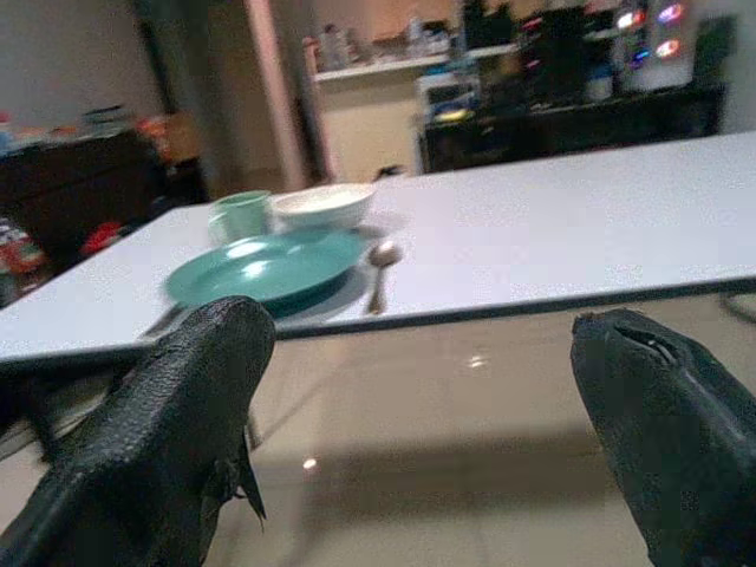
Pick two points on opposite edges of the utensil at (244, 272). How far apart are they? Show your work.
True size ≈ 22.6 cm
Endpoints: (165, 284), (359, 256)
Size in pixels = √((359 - 165)² + (284 - 256)²) = 196 px
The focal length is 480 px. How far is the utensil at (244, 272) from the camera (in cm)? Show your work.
Depth = focal length · true size / size in pixels = 480 · 22.6 / 196 = 55.3 cm
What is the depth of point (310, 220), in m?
0.644
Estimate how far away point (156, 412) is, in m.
0.061
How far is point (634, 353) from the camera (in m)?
0.077
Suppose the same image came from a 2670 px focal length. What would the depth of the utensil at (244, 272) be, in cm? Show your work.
Depth = focal length · true size / size in pixels = 2670 · 22.6 / 196 = 307.9 cm
